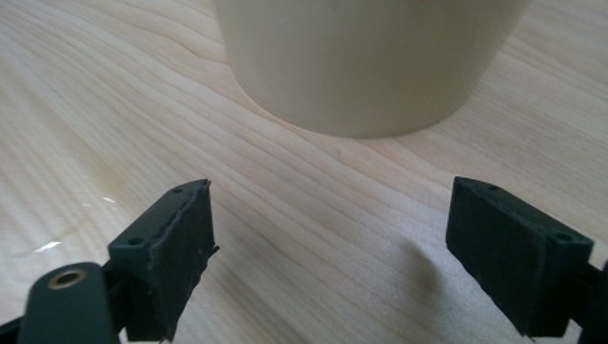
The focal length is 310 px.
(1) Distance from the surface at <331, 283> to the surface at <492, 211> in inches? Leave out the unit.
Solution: 2.2
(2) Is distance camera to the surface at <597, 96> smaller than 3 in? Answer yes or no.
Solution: no
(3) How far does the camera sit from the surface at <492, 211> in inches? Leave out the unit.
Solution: 2.9
